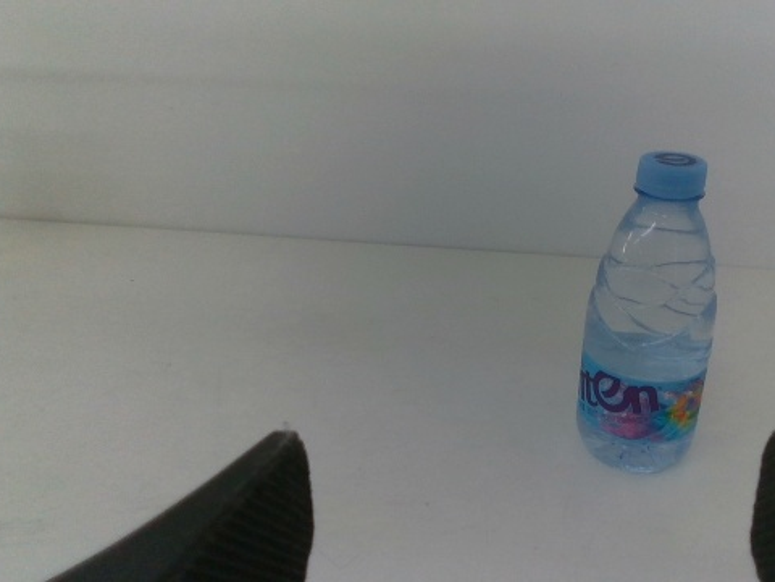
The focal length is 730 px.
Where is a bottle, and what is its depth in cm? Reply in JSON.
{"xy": [651, 298], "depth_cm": 34.6}
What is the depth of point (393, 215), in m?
0.66
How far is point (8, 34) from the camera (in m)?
0.62
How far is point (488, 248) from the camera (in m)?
0.66
